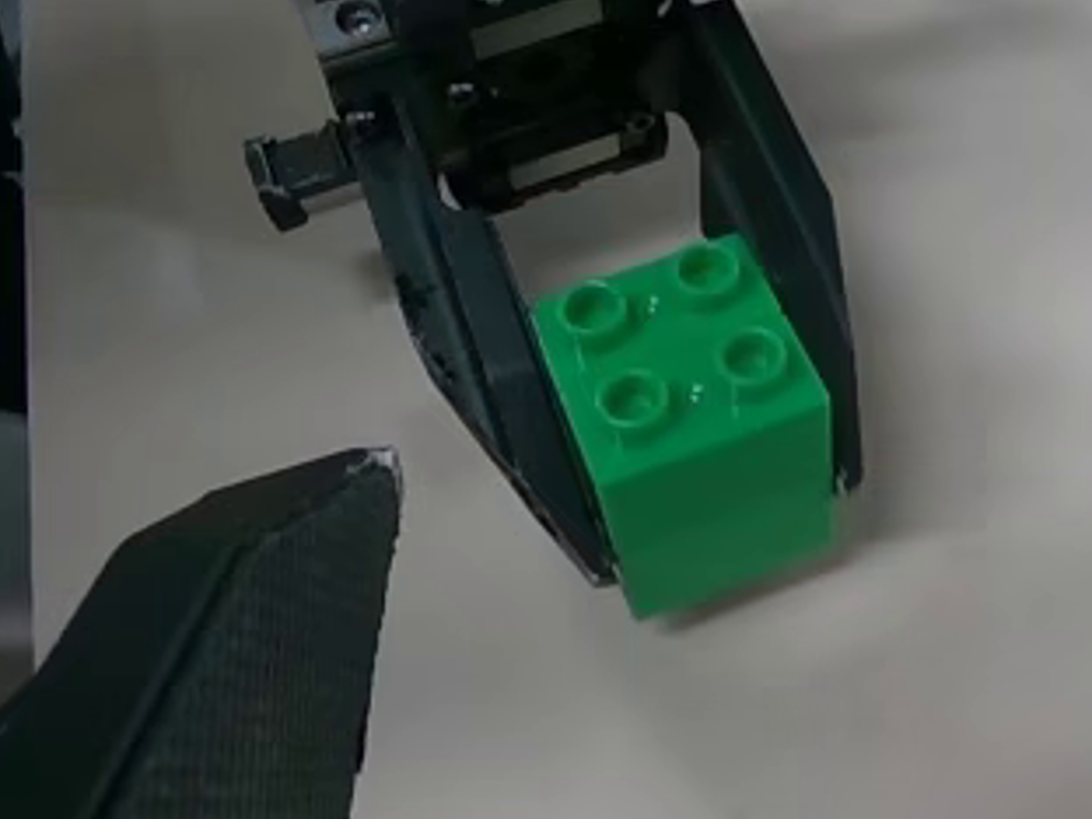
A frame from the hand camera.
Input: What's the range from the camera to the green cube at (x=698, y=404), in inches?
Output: 6.7
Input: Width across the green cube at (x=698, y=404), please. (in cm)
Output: 3.0
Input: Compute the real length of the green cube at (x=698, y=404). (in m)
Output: 0.046
